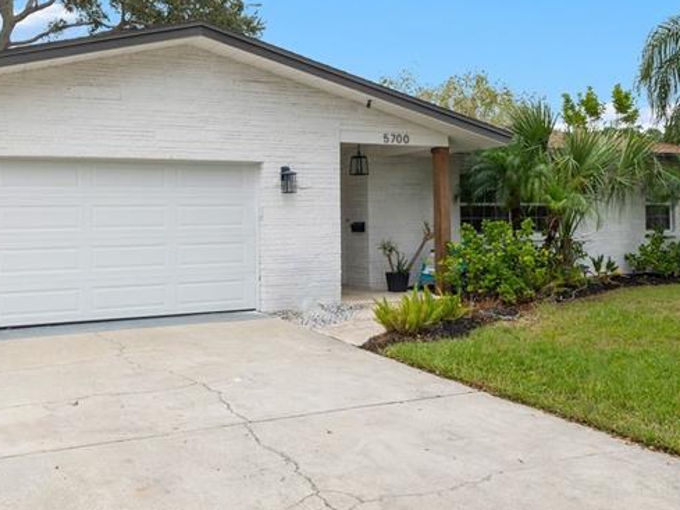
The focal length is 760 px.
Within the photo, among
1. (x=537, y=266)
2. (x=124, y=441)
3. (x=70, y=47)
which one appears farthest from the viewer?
(x=537, y=266)

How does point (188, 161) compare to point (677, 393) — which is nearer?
point (677, 393)

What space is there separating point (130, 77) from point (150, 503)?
6572 mm

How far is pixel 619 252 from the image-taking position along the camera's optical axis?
15379mm

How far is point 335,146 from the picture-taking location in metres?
10.9

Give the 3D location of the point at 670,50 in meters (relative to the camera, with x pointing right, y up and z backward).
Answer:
(6.56, 4.09, -15.35)

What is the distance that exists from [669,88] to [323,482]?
1382 centimetres

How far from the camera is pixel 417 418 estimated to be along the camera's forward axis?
5631 millimetres

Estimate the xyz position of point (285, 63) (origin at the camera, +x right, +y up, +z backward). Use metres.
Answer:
(-0.72, 2.53, -9.85)

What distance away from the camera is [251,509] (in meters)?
3.93

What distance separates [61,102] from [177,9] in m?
13.0

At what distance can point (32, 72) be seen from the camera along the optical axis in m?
8.74

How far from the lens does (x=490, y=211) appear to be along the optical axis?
1435 cm

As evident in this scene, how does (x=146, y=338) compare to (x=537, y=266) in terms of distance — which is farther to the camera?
(x=537, y=266)

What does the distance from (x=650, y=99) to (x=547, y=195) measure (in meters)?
5.54

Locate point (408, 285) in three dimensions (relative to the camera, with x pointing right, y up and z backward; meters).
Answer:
(1.14, -0.51, -13.09)

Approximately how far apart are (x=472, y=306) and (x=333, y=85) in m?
3.52

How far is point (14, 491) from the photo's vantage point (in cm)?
413

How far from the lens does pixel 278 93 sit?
10357 millimetres

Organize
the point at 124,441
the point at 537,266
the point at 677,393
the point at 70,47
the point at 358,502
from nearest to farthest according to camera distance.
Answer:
the point at 358,502
the point at 124,441
the point at 677,393
the point at 70,47
the point at 537,266

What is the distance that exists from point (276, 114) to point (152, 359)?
4236 millimetres

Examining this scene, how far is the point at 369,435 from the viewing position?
5204mm

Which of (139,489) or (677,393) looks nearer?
(139,489)
